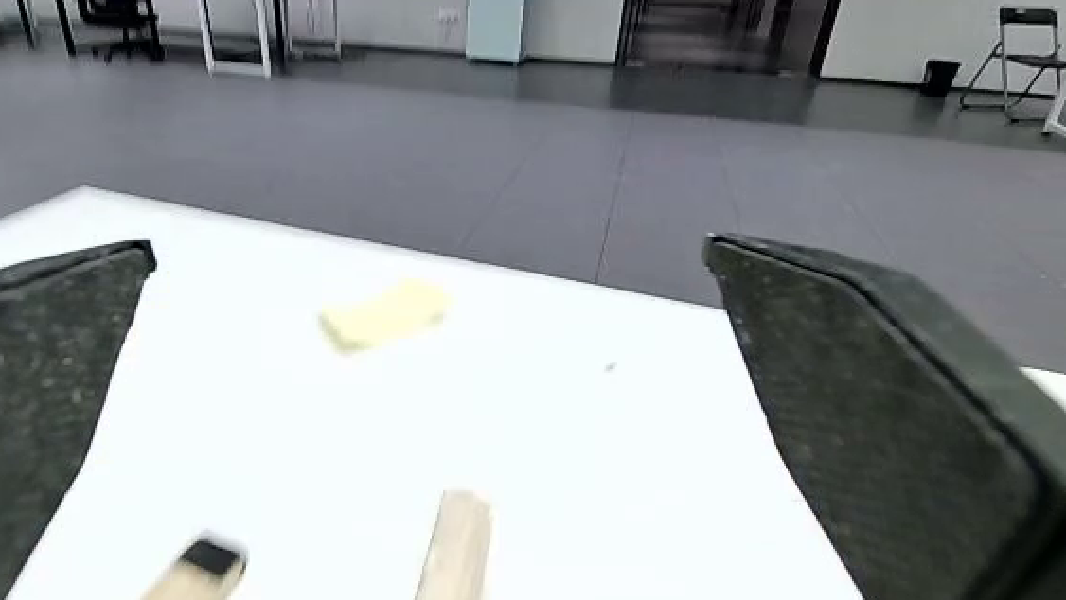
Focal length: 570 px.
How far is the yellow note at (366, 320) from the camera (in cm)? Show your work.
Actual size ≈ 10.8 cm
Opposite edges: (322, 335), (447, 295)
Size in the image = √((447 − 322)² + (335 − 295)²) = 131 px
Distance = focal length × actual size / size in the image = 570 × 10.8 / 131 = 47.0 cm
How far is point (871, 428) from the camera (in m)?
0.063
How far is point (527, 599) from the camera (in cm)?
24.2
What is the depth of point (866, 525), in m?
0.063
